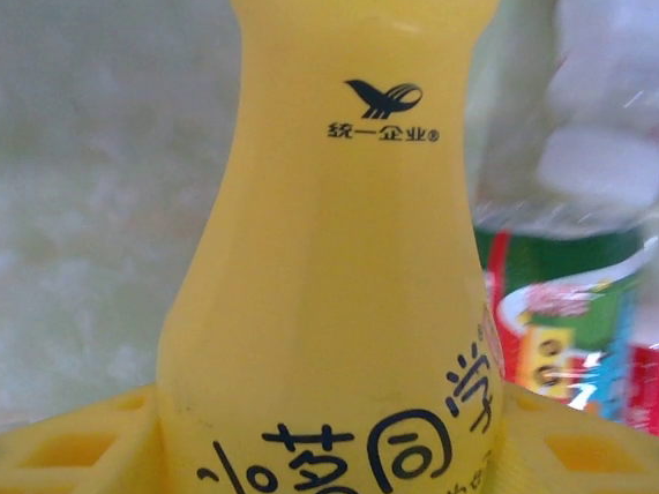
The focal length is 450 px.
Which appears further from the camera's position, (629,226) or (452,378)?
(629,226)

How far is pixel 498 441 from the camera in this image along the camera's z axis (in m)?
0.074

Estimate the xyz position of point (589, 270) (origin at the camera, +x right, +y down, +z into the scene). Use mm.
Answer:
(81, 7, 142)

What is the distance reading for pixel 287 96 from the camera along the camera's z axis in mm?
68

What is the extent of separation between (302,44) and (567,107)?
13.4 centimetres

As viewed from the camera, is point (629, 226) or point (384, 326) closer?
point (384, 326)

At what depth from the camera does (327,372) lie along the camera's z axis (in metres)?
0.064

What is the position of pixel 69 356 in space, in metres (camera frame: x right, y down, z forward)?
(-0.100, 0.042, 0.172)

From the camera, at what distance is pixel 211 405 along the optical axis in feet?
0.213

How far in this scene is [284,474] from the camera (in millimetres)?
65

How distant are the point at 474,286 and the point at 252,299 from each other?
3.7 cm

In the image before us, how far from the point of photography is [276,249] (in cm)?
6.6

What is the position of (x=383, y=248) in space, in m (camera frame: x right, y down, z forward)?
(0.008, 0.000, 0.068)

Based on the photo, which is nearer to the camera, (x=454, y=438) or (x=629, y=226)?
(x=454, y=438)

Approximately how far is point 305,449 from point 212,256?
0.031m

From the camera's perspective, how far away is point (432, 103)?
71 millimetres

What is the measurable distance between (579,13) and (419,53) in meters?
0.125

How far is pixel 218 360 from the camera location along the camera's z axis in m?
0.065

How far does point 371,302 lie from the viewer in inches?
2.60

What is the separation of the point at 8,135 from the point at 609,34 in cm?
20.5

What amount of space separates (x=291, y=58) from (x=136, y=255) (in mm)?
126
